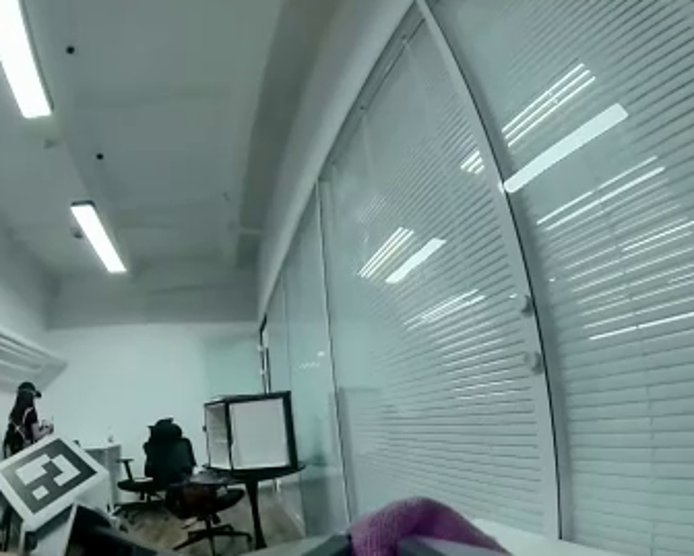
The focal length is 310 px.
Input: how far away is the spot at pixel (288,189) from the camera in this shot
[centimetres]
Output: Around 276.2 centimetres
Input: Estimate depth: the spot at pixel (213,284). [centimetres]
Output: Around 473.6 centimetres
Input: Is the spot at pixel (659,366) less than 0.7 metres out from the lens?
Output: Yes
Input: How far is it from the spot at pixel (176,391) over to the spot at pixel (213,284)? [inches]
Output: Around 66.5 inches
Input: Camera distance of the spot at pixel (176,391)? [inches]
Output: Around 151.3 inches
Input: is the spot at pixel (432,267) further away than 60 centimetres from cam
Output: Yes
